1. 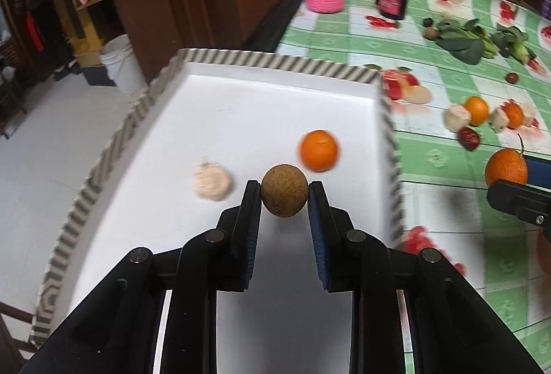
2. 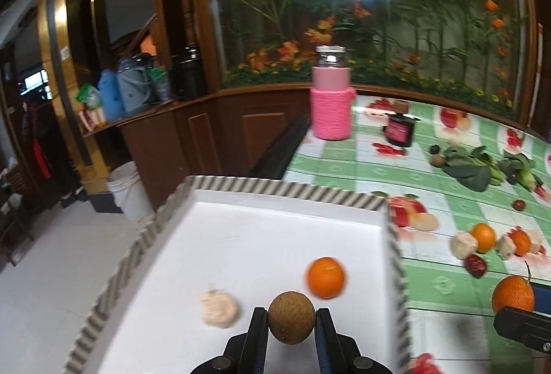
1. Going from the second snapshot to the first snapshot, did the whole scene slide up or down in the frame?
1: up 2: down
1
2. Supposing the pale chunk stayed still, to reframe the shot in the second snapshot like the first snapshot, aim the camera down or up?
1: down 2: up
1
